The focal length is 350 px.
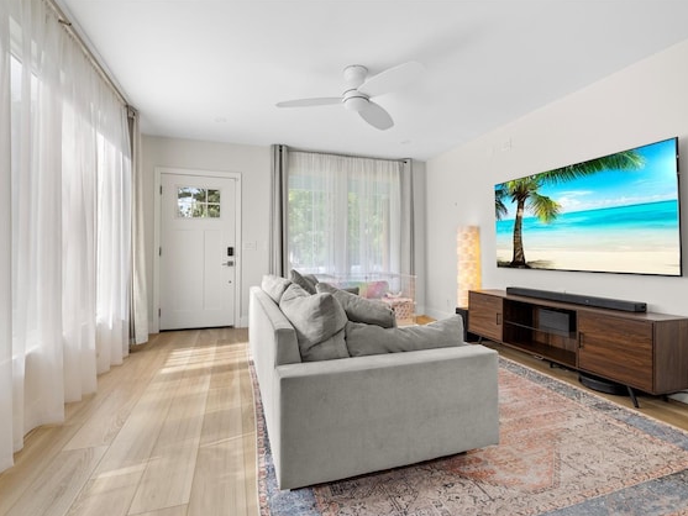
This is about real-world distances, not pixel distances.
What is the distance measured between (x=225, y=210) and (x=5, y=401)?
3.54 metres

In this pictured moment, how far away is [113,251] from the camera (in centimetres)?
331

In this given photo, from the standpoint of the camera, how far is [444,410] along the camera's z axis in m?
1.63

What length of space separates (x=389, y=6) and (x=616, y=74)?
6.94ft

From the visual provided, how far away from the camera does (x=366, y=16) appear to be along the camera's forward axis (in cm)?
226

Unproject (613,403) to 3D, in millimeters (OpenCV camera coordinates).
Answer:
(1870, 1008, 2420)

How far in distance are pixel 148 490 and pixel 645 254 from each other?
11.4 ft

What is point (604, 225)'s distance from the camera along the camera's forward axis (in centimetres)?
291

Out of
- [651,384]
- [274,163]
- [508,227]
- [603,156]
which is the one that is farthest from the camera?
[274,163]

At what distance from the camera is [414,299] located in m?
5.14

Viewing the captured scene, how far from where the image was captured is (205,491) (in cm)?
155

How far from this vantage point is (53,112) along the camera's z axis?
217 cm

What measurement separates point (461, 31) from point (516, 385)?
263 centimetres

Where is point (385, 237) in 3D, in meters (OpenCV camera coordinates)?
(0.68, -0.33, 5.63)

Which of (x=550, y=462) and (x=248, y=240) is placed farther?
(x=248, y=240)

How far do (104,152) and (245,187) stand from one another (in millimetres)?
1973

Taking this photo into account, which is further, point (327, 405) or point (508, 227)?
point (508, 227)

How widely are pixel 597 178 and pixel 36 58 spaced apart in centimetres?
408

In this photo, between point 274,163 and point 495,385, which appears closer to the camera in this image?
point 495,385

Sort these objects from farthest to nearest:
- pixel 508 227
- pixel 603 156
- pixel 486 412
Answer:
1. pixel 508 227
2. pixel 603 156
3. pixel 486 412

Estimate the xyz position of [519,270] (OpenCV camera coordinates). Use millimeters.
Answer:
(1958, 145, 3896)

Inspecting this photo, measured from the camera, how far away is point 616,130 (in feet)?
9.51

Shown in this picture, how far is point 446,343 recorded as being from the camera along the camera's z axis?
1.81m
